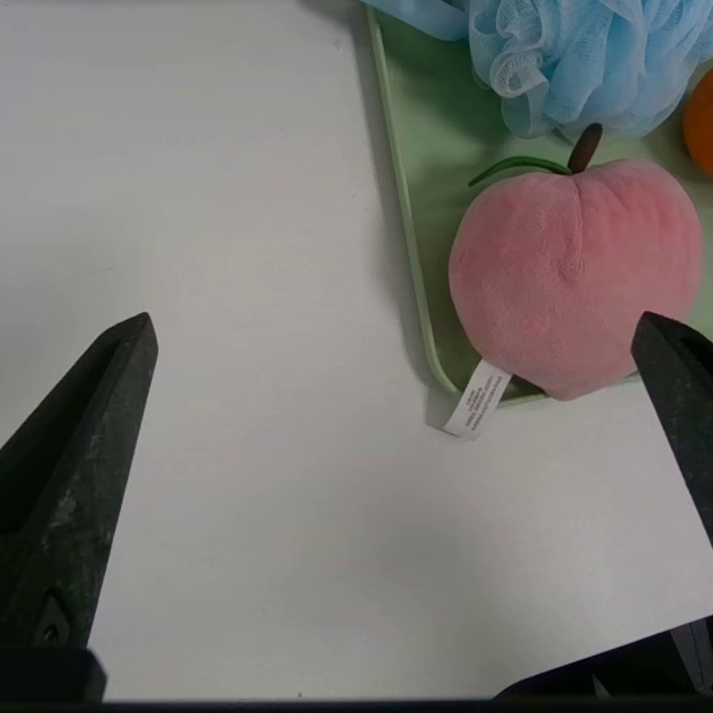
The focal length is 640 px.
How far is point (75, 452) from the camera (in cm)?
8.5
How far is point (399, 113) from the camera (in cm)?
33.8
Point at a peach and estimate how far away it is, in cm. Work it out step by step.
Location: (571, 278)
Edge pixels: (451, 298), (702, 266)
Span in pixels = √((702 - 451)² + (298 - 266)²) = 253 px
Actual span ≈ 11.1 cm
Depth = focal length × actual span / span in pixels = 640 × 11.1 / 253 = 28.1 cm
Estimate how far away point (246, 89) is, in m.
0.320
